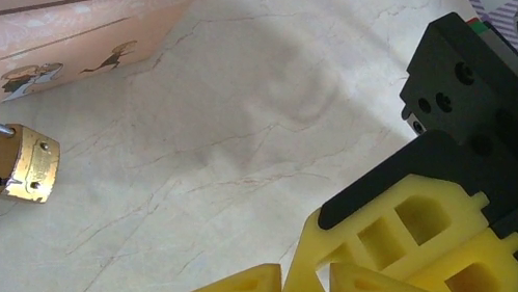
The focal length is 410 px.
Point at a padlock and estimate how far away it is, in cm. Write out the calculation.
Position in the image: (23, 163)
Edges: (7, 196), (20, 125)
Size in the image = sqrt((20 - 7)**2 + (196 - 125)**2) = 72 px
Physical size ~ 2.9 cm
Depth = focal length * physical size / size in the image = 410 * 2.9 / 72 = 16.5 cm
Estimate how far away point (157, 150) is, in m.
0.23
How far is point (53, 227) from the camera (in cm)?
18.8
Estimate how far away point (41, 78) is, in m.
0.18
